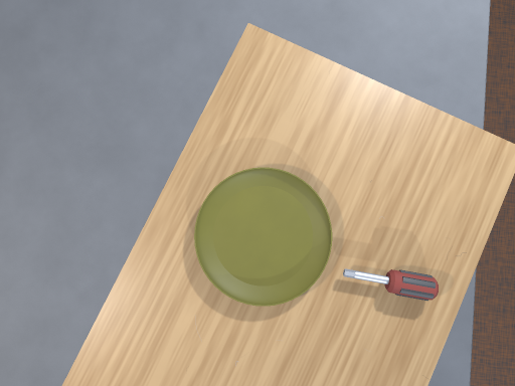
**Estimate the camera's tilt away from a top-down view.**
6°.

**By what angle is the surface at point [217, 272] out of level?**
30°.

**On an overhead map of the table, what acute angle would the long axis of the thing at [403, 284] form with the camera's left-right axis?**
10°.

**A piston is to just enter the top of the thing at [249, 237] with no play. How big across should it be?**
13.1 centimeters.

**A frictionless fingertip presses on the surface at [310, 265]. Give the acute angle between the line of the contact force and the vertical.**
27°.

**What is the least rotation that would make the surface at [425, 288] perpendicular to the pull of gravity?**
6°.

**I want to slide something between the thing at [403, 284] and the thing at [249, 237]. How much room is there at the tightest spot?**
1.8 centimeters.

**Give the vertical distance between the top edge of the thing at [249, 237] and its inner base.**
1.1 centimeters.

